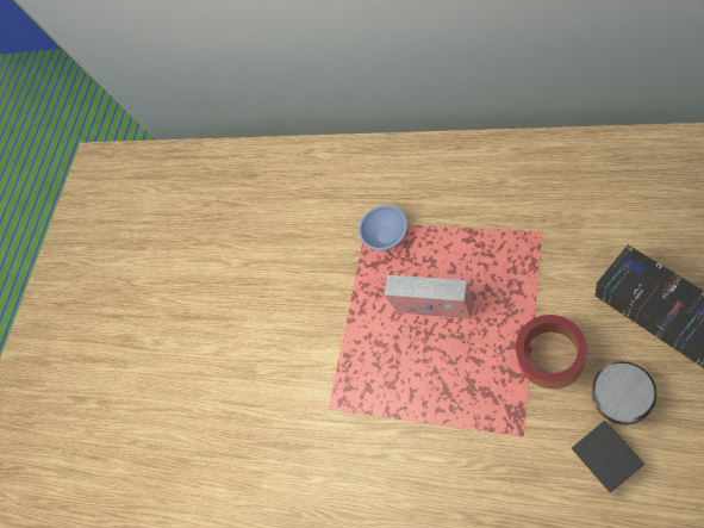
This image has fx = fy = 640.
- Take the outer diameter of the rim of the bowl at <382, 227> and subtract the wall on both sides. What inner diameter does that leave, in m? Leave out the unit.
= 0.078
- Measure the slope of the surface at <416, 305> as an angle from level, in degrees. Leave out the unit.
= 89
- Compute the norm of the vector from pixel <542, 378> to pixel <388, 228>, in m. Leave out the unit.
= 0.379
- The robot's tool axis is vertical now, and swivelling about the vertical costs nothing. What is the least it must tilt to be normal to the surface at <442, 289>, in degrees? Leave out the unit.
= 0
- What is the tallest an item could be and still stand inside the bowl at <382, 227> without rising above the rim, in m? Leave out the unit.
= 0.029
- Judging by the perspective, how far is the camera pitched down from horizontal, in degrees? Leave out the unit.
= 61
